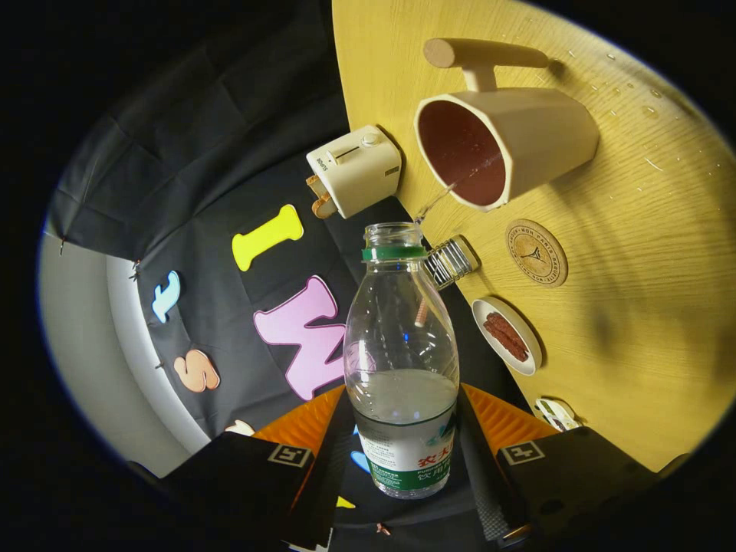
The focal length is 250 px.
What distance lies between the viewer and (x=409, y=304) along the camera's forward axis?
0.11m

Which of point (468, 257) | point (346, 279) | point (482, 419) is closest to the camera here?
point (482, 419)

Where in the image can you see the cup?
(505,146)

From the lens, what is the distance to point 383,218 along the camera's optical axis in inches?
28.98

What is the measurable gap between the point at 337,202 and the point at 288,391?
2.138 ft

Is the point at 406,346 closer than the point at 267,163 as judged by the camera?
Yes

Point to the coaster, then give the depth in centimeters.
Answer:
(537, 253), 23.6 centimeters

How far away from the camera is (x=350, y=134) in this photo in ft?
1.40

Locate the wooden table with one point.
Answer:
(662, 307)

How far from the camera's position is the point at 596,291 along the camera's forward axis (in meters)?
0.17

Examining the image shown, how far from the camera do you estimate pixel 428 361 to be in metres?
0.10

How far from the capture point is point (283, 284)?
763 millimetres

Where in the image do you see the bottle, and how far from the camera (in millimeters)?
[402, 359], 102 millimeters

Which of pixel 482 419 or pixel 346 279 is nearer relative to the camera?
pixel 482 419

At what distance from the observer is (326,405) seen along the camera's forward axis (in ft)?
0.39

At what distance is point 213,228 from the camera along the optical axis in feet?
2.91

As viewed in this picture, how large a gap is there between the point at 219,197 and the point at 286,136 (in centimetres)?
40.8

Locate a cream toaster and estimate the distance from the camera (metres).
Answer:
[355, 170], 0.414 metres

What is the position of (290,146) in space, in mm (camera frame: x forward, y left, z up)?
(858, 334, 596)

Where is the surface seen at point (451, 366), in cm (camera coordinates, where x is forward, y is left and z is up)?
(10.8, -3.9, -5.0)

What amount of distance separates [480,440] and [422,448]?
0.127 ft

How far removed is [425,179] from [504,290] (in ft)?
0.88
